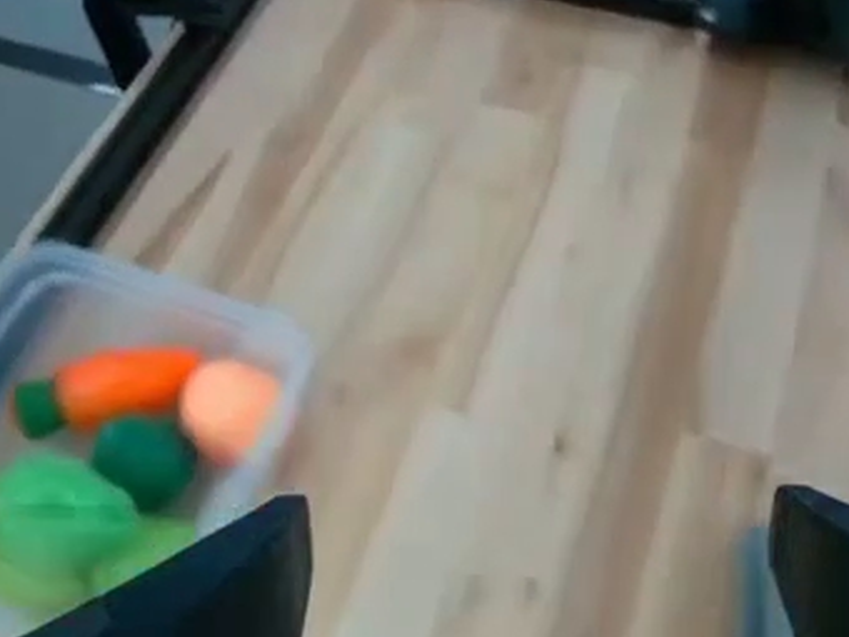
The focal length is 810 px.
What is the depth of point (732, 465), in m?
0.407
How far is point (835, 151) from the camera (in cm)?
49.9
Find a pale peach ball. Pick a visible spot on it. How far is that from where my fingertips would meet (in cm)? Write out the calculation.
Where the fingertips would meet: at (537, 527), depth ≈ 11.0 cm
Pale peach ball: at (228, 408), depth ≈ 37.5 cm
Forward = object depth − fingertip depth = 37.5 − 11.0 = 26.5 cm
Right of the fingertips ≈ -11.8 cm
Down from the fingertips ≈ -0.9 cm
Distance = √(forward² + right² + down²) = √(26.5² + (-11.8)² + (-0.9)²) = 29.0 cm
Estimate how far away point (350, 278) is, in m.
0.466
